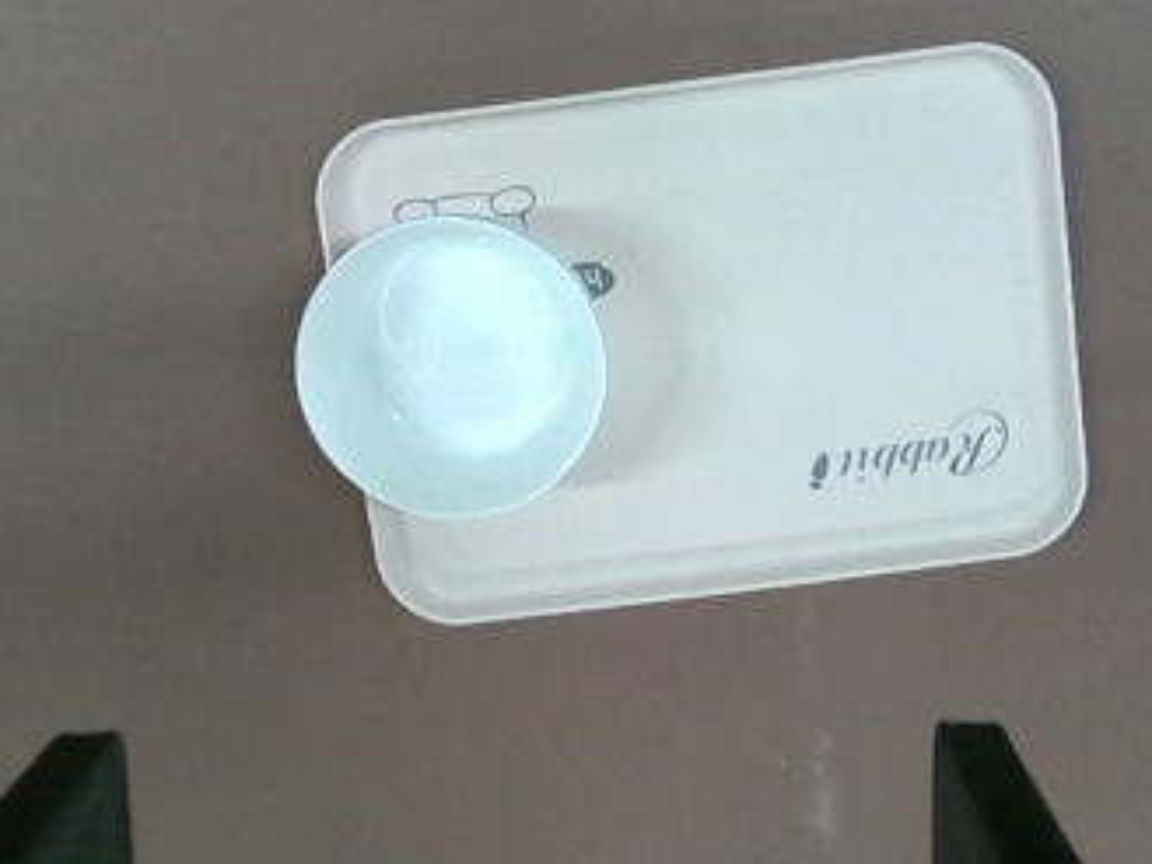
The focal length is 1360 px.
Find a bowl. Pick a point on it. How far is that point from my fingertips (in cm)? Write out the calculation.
Where the fingertips would meet: at (538, 751), depth ≈ 16.4 cm
Bowl: at (449, 376), depth ≈ 56.3 cm
Forward = object depth − fingertip depth = 56.3 − 16.4 = 39.9 cm
Right of the fingertips ≈ -6.2 cm
Down from the fingertips ≈ -0.6 cm
Total distance = √(forward² + right² + down²) = √(39.9² + (-6.2)² + (-0.6)²) = 40.4 cm
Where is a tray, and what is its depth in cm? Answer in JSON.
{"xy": [898, 327], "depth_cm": 57.4}
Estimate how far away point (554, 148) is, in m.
0.56
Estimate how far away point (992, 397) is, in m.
0.58
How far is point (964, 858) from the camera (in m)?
0.13
